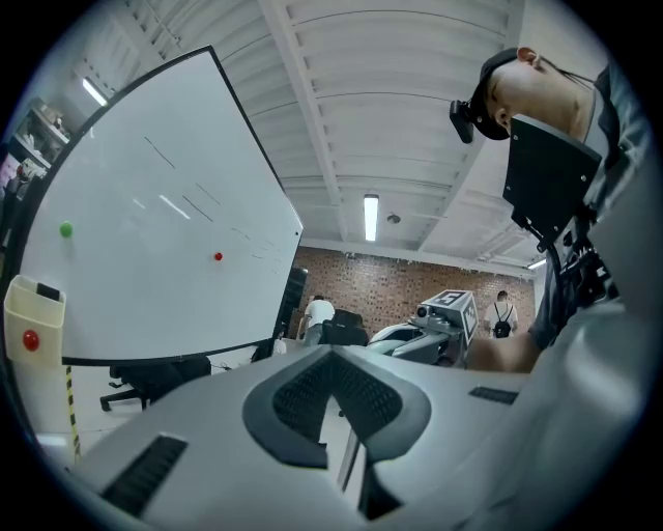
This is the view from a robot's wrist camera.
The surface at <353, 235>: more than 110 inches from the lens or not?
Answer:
Yes
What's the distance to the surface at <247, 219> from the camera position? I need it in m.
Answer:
0.718 meters
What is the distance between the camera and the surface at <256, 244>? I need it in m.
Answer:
0.830 meters
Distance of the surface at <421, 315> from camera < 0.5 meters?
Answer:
Yes
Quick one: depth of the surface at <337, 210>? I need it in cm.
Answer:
323.9 centimeters
